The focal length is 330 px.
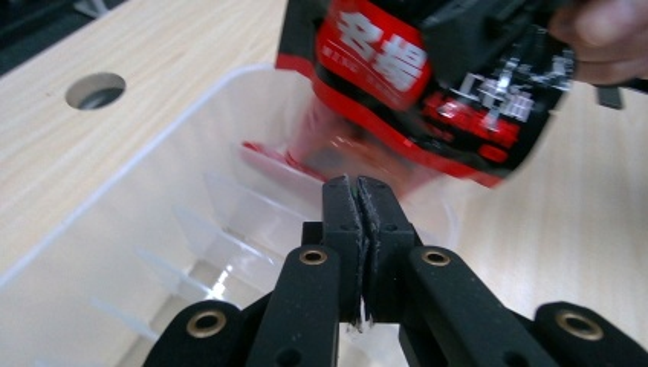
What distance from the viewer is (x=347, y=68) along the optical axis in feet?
0.456

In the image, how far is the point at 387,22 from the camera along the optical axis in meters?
0.119

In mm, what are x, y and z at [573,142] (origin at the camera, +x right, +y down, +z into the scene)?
(221, -36, 292)

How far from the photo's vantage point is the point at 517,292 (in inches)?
8.47

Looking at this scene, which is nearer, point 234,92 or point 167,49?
point 234,92

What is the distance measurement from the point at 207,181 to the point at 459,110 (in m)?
0.136

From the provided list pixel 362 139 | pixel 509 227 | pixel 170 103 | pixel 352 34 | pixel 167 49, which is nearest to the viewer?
pixel 352 34

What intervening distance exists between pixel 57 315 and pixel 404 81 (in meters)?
0.173

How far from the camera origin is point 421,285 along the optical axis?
0.060 metres

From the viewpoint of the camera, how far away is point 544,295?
21.5cm

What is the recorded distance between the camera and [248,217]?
0.667ft

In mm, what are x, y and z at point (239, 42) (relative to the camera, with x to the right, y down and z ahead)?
(-89, -149, 348)

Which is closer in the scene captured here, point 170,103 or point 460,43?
point 460,43

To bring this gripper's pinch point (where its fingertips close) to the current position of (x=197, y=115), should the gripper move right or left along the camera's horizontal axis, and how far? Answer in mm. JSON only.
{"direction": "left", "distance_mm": 74}

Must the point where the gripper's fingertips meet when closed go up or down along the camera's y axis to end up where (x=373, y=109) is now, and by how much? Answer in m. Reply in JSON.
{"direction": "up", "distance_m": 0.041}

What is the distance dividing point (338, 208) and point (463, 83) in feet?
0.271

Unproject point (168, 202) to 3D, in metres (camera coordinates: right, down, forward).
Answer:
(-0.081, 0.010, 0.172)

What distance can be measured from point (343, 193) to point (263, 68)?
12.0cm

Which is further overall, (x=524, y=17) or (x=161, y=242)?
(x=161, y=242)

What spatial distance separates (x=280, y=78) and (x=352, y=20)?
7.2 cm

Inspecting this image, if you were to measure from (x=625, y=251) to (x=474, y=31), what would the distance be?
23.3 cm

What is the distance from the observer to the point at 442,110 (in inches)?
5.40

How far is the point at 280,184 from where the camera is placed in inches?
8.26

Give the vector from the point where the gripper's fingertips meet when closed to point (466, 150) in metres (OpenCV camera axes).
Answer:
(0.053, -0.022, 0.031)

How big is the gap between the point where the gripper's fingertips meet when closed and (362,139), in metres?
0.067

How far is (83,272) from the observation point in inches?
5.59

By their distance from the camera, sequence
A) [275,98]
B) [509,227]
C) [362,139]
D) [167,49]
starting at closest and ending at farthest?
[362,139]
[275,98]
[509,227]
[167,49]
